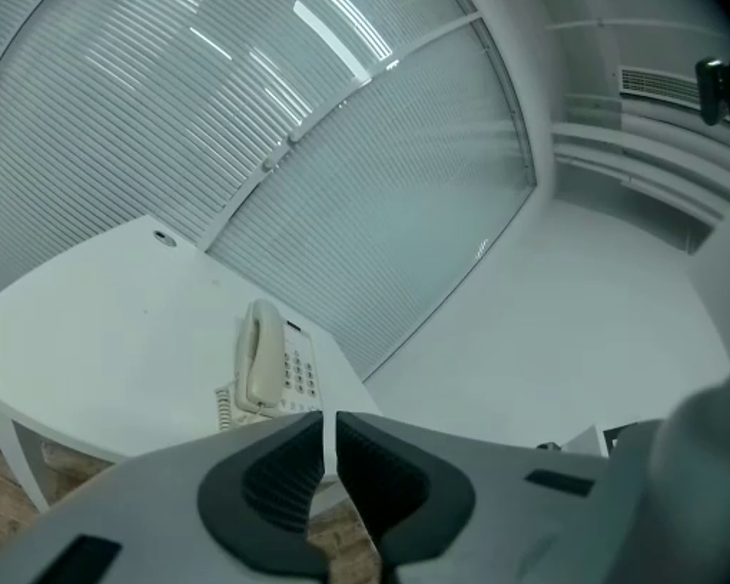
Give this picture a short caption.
Desk phone beside a ribbed partition
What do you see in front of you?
A cream corded telephone sits on a white table next to a ribbed, translucent partition, with a white wall to the right and dark gripper fingers in the foreground.
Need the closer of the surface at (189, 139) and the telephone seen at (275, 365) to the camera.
the telephone seen at (275, 365)
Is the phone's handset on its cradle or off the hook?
on its cradle
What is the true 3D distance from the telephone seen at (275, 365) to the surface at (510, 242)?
1526 millimetres
